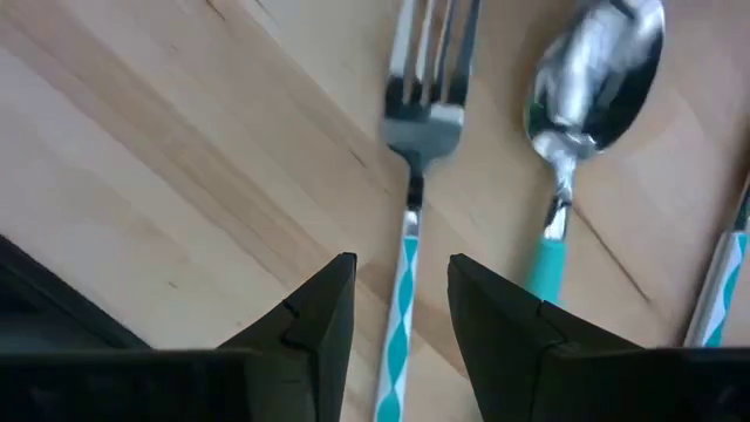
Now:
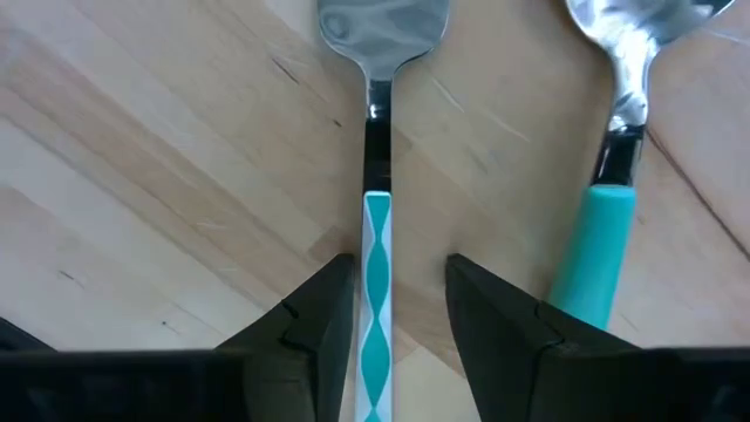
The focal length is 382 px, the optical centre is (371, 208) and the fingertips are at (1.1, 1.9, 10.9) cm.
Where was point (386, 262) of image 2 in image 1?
[412, 281]
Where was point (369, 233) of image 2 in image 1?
[403, 262]
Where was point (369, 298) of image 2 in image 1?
[398, 306]
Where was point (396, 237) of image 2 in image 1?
[420, 267]
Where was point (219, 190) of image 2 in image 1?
[298, 228]
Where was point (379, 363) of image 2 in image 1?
[399, 354]
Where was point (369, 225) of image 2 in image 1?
[405, 258]
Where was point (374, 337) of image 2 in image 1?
[399, 334]
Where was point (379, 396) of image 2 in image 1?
[397, 377]
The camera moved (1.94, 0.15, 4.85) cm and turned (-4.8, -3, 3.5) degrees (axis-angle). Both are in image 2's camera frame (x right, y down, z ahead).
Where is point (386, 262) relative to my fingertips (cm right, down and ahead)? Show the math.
In image 1: (412, 281)
Lens distortion: small
Without the rotation = (412, 281) rotated by (4.8, 3, -3.5) degrees = (435, 245)
Disparity in x = 435 - 386 = 49 px
Pixels from centre = 435 - 371 = 64 px
Depth = (focal length * move right - pixels from centre * move ahead) / disparity = (382 * 1.94 - 64 * 4.85) / 49 = (741.08 - 310.4) / 49 = 430.68 / 49 = 8.8 cm
Right of the camera = (x - centre x) * depth / focal length = (386 - 371) * 8.8 / 382 = 0.3 cm
Down from the camera = (y - centre y) * depth / focal length = (262 - 208) * 8.8 / 382 = 1.2 cm
Offset = (right, down, depth) - fingertips = (0.3, 1.2, 8.8) - (1.1, 1.9, 10.9) = (-0.8, -0.7, -2.1) cm
Between the fingers? maybe
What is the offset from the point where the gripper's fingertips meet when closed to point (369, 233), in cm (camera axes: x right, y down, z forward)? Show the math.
In image 1: (403, 262)
Lens distortion: small
Without the rotation = (403, 262) rotated by (4.8, 3, -3.5) degrees = (425, 227)
Disparity in x = 425 - 369 = 56 px
Pixels from centre = 425 - 371 = 54 px
Depth = (focal length * move right - pixels from centre * move ahead) / disparity = (382 * 1.94 - 54 * 4.85) / 56 = (741.08 - 261.9) / 56 = 479.18 / 56 = 8.6 cm
Right of the camera = (x - centre x) * depth / focal length = (369 - 371) * 8.6 / 382 = 0.0 cm
Down from the camera = (y - centre y) * depth / focal length = (233 - 208) * 8.6 / 382 = 0.6 cm
Offset = (right, down, depth) - fingertips = (0.0, 0.6, 8.6) - (1.1, 1.9, 10.9) = (-1.1, -1.3, -2.3) cm
Between the fingers? no
